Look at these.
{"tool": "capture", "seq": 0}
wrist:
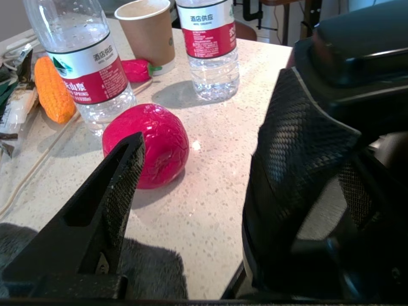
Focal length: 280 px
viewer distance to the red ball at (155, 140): 24 cm.
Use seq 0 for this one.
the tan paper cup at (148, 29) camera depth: 39 cm.
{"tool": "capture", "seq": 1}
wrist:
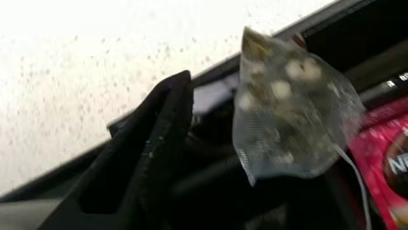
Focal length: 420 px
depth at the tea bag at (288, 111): 15 cm.
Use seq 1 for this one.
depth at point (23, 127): 34 cm.
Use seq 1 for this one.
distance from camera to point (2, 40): 35 cm.
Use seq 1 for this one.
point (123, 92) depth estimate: 31 cm.
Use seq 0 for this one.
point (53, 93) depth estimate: 37 cm.
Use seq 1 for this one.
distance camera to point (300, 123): 15 cm.
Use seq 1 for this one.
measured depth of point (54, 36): 33 cm.
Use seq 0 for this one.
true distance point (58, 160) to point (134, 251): 19 cm.
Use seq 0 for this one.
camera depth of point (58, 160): 33 cm.
